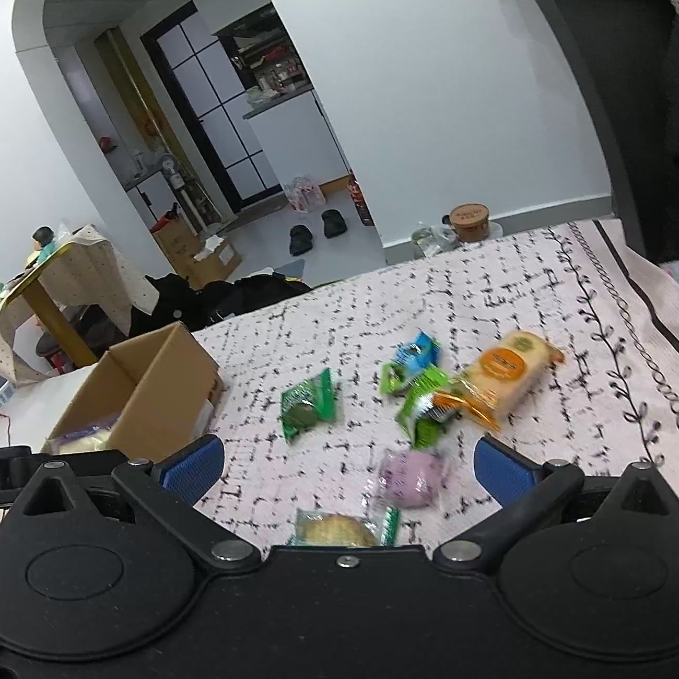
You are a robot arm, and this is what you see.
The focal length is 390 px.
**Question:** If a person described the purple snack as being to the left of the small green packet at (309, 401) here, did they make an error?
A) no B) yes
**Answer:** B

**Question:** Viewing this image upside down (turned, not mirrored), which side of the purple snack is the small green packet at (309, 401) on, left or right?
A) left B) right
**Answer:** B

